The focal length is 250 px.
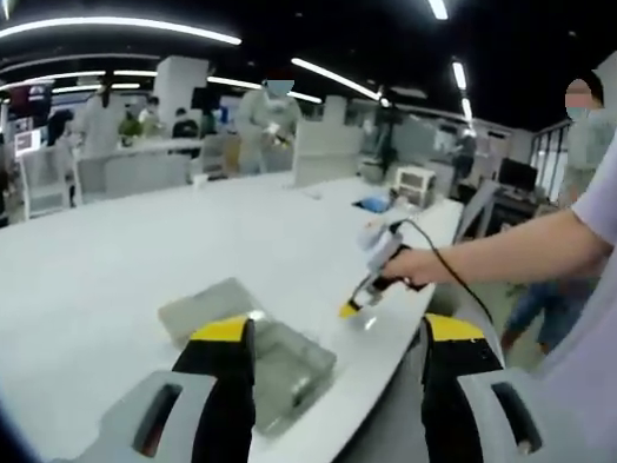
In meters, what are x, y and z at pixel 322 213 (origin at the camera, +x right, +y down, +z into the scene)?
(0.056, -0.073, 1.032)

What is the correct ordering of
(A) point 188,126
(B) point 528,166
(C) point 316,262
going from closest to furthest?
1. (C) point 316,262
2. (B) point 528,166
3. (A) point 188,126

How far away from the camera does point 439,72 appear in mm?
3576

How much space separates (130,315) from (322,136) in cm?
127.8

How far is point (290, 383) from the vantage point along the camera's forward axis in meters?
0.330

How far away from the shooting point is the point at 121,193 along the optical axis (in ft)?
3.061

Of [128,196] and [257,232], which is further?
[128,196]

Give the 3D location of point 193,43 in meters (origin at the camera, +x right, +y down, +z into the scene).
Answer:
(-2.495, -3.743, 3.655)

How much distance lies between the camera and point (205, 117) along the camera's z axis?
3383mm

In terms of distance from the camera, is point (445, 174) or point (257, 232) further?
point (445, 174)

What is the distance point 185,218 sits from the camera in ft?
2.722

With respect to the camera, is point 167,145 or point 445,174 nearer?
point 167,145

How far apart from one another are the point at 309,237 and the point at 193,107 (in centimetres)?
358.2

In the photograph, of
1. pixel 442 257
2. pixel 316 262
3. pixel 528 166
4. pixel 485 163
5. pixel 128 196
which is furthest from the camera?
pixel 485 163

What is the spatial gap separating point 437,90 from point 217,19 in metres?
4.696

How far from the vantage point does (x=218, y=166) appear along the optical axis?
297.0 centimetres

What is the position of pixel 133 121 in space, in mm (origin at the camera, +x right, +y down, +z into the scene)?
(-2281, -1312, 2396)

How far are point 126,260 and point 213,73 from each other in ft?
18.584

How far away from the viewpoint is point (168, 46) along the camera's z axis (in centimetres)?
346.0

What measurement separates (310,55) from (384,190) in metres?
4.070

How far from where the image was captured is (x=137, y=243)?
2.033 ft

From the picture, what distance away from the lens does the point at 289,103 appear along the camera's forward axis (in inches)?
60.43

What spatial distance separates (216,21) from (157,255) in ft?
13.480
